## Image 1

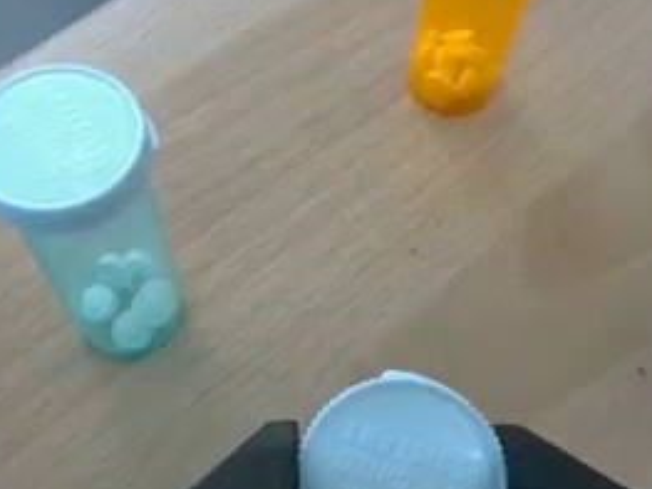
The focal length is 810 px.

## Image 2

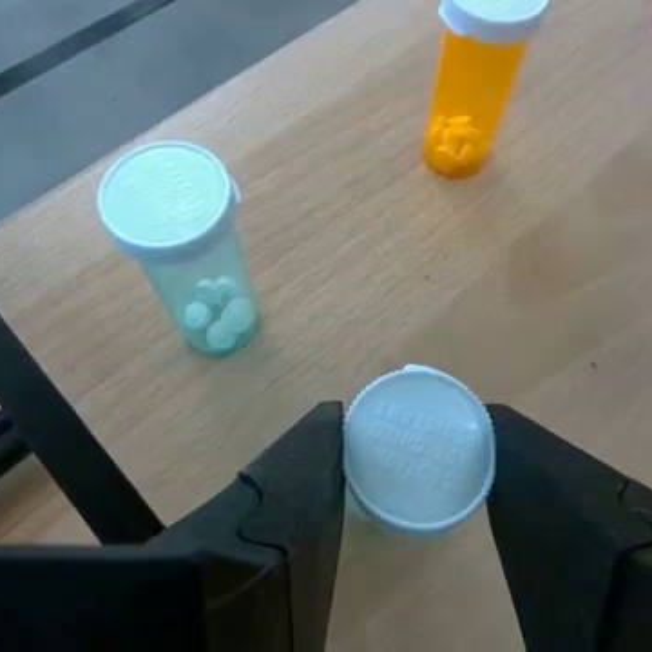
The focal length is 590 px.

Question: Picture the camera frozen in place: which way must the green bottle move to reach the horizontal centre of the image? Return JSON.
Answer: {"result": "right"}

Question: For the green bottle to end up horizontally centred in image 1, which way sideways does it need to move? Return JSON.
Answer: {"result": "right"}

